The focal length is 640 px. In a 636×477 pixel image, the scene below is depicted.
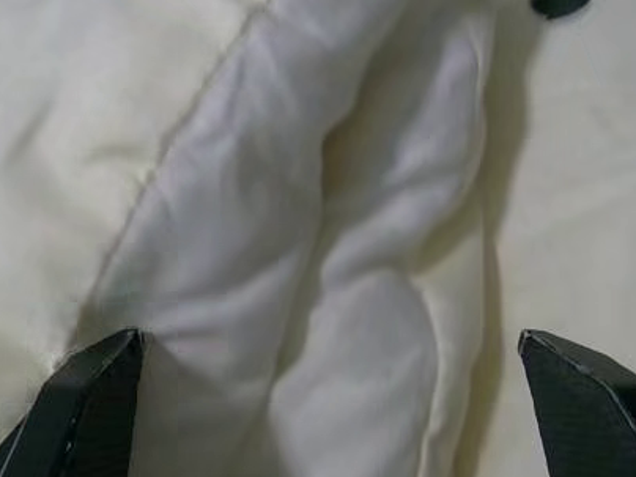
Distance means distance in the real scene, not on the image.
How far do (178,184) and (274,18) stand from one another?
0.04 m

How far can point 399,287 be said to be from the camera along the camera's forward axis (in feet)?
0.52

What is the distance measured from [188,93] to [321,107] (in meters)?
0.03

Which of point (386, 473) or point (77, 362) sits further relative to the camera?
point (386, 473)

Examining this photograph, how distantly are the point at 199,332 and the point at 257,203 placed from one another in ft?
0.09

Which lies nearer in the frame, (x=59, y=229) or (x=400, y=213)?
(x=59, y=229)

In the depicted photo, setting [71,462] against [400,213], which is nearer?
[71,462]

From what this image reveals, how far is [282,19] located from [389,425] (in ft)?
0.29

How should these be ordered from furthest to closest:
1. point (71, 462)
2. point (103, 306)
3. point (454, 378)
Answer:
point (454, 378) > point (103, 306) > point (71, 462)

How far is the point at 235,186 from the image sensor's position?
0.12m

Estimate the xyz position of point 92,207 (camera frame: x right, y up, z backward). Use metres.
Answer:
(-0.040, 0.006, -0.112)

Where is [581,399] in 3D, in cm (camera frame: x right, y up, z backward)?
(3.8, -2.4, -9.5)

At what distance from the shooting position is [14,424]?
0.09 meters

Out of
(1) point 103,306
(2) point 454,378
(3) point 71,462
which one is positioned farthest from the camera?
(2) point 454,378

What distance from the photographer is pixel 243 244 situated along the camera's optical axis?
12.2cm

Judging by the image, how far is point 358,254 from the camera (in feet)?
0.50

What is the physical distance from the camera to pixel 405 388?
143 mm

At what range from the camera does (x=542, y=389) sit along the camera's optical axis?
0.11m

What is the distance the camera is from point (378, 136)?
172 mm

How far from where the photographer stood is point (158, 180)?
0.11 meters

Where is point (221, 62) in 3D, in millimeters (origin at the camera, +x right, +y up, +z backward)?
(-19, 34, -123)

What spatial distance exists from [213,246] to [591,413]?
67mm
